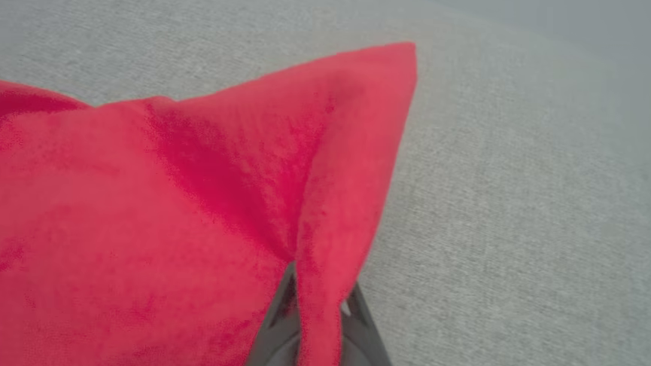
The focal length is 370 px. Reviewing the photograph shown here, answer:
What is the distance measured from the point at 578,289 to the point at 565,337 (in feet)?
0.078

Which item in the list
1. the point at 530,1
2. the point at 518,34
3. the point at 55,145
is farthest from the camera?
the point at 530,1

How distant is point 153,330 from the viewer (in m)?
0.107

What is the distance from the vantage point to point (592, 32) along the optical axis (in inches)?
20.39

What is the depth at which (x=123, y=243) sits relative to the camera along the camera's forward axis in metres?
0.116

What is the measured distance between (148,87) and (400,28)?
164 mm

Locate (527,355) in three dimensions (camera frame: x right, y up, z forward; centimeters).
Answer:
(7.7, -6.5, 13.9)

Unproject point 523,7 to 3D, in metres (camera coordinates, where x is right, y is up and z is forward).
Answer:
(0.271, 0.239, 0.528)

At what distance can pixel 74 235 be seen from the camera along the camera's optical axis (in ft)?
0.384

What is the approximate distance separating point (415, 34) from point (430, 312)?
186 mm

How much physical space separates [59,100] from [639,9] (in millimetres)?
629

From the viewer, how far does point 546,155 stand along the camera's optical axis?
19.9 cm

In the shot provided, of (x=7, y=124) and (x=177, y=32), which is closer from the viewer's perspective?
(x=7, y=124)

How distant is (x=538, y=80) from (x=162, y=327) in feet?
0.822

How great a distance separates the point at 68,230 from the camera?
11.7 cm

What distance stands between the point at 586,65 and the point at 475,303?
210 millimetres

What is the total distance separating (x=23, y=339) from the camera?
10.5cm

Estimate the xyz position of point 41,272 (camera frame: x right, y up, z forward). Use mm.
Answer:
(-91, -29, 113)

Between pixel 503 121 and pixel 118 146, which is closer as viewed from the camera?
pixel 118 146

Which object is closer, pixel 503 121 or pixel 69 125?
pixel 69 125

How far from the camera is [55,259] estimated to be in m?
0.115

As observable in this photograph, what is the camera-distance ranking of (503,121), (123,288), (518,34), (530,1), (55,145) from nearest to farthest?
1. (123,288)
2. (55,145)
3. (503,121)
4. (518,34)
5. (530,1)

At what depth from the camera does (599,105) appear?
235 millimetres
